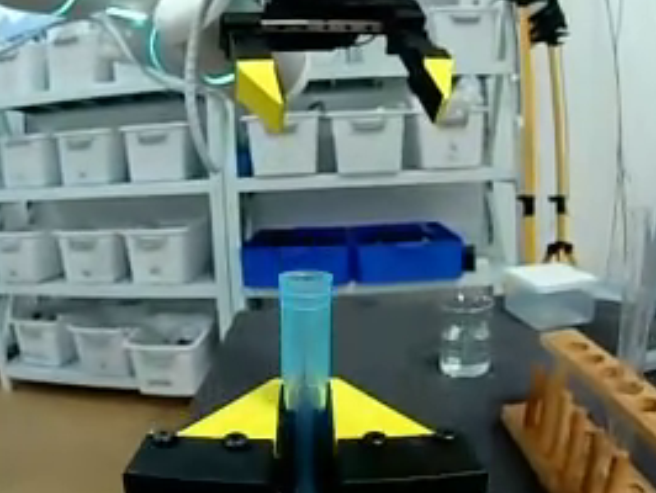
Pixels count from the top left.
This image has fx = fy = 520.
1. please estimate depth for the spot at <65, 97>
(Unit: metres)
1.933 m
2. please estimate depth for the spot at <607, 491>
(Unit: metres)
0.253 m
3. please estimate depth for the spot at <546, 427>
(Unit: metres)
0.372 m
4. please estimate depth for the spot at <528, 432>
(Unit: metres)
0.396 m
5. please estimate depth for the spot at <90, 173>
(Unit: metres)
2.022 m
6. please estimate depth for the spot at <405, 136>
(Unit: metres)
1.989 m
